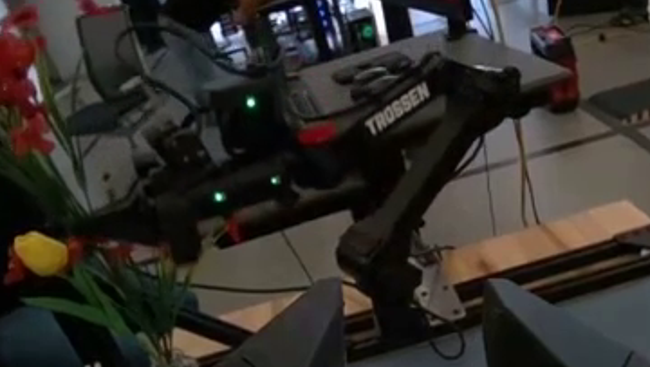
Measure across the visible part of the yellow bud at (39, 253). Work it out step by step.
Actual size ~ 5.0 cm
Edges: (14, 241), (66, 267)
Size in pixels = sqrt((66 - 14)**2 + (267 - 241)**2) = 58 px
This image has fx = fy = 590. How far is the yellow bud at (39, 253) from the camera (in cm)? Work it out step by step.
Depth = focal length * actual size / size in pixels = 590 * 5.0 / 58 = 50.9 cm
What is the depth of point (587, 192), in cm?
260.3
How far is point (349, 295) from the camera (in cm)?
85.1
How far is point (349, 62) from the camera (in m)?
1.420
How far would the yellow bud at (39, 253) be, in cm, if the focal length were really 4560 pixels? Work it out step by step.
Depth = focal length * actual size / size in pixels = 4560 * 5.0 / 58 = 393.1 cm
